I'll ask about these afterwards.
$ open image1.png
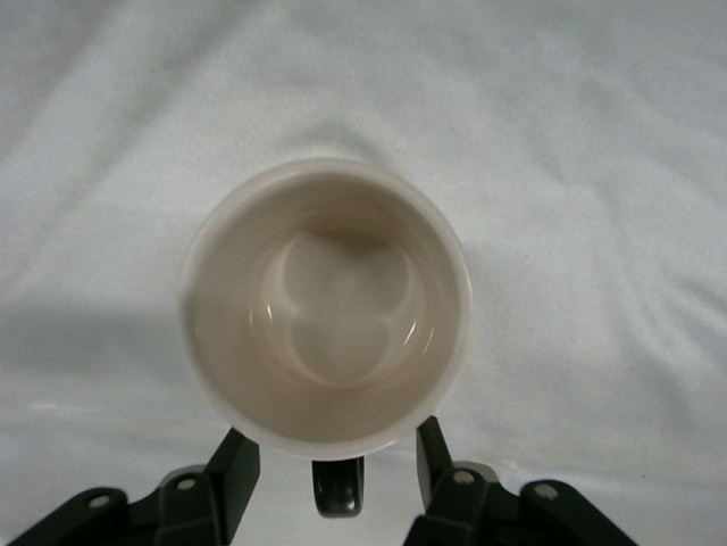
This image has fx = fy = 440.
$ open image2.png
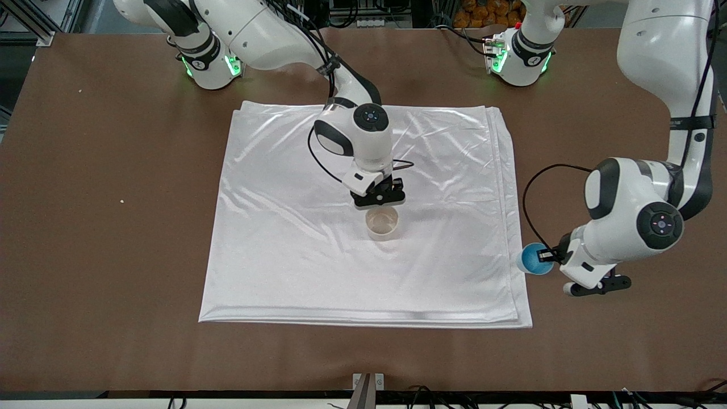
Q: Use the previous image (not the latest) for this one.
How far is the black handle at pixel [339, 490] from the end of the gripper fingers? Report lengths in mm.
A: 38
